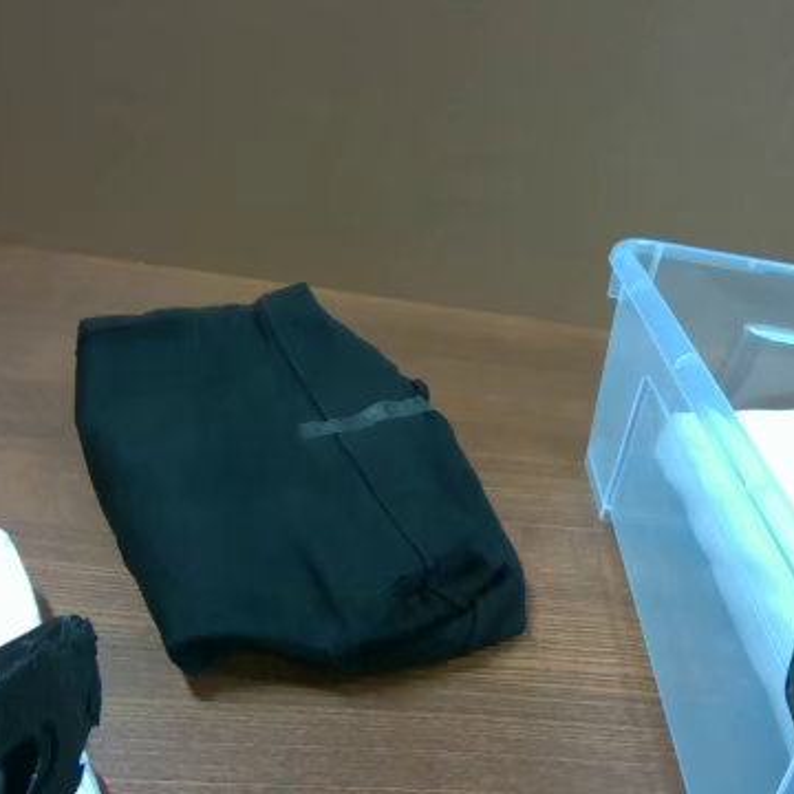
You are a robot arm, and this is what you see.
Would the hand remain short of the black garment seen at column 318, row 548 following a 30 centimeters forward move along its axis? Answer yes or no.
No.
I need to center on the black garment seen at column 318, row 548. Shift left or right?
left
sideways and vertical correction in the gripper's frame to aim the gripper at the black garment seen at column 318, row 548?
Left by 5.4 centimeters, down by 11.3 centimeters.
